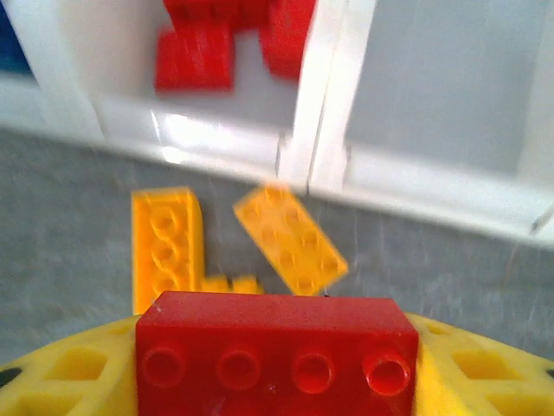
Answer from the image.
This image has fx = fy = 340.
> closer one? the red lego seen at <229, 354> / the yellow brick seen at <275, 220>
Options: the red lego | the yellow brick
the red lego
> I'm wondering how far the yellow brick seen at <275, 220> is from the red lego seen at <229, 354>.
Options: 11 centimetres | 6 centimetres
11 centimetres
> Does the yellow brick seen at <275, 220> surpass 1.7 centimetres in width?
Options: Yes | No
Yes
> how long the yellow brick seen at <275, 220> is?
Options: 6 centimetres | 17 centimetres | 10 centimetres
6 centimetres
